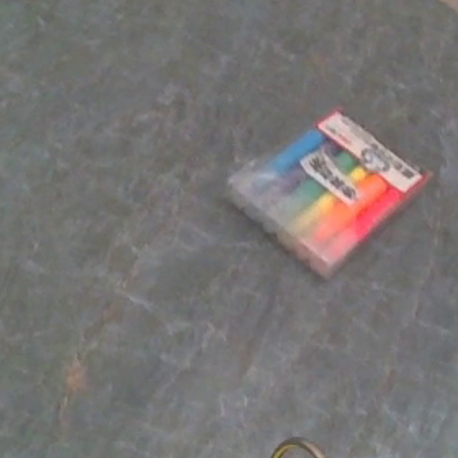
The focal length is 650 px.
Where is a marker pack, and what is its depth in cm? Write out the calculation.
Pixel: (332, 185)
Opposite edges: (290, 144), (372, 231)
Span in the image = sqrt((372 - 290)^2 + (231 - 144)^2) = 120 px
Real span ≈ 9.0 cm
Distance from the camera = focal length * real span / span in the image = 650 * 9.0 / 120 = 48.8 cm
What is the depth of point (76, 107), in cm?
47.5
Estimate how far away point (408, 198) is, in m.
0.487
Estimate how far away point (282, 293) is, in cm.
42.5
